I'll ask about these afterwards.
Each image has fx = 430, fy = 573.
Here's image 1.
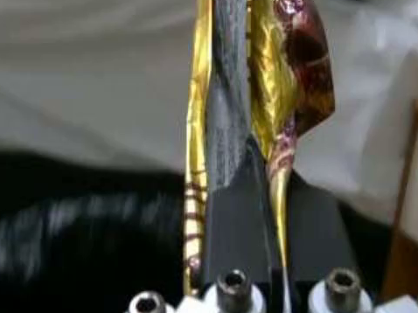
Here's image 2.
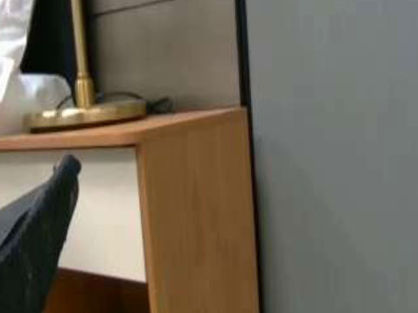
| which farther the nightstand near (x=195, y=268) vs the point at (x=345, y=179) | the point at (x=345, y=179) |
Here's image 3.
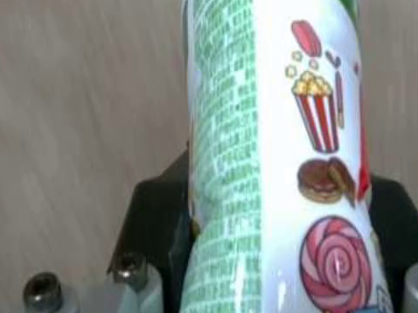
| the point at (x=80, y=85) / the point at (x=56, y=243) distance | 6.3 cm |
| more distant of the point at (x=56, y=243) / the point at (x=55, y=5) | the point at (x=55, y=5) |
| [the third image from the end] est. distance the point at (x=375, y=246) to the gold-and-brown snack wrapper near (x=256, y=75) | 63.7 cm |
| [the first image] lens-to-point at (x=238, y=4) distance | 12.9 cm |
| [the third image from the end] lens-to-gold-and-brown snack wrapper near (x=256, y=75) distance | 12.6 cm |
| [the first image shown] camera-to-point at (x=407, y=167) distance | 65.4 cm |
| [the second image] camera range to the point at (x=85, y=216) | 62.7 cm |
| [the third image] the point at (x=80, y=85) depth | 20.6 cm |
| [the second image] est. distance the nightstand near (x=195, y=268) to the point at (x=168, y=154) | 14.9 cm |
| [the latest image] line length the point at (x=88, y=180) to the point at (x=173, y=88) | 5.4 cm |
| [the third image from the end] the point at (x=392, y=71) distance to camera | 61.3 cm |
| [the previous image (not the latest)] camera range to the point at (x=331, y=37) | 77.6 cm |
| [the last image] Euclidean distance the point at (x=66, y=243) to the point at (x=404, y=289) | 12.8 cm |
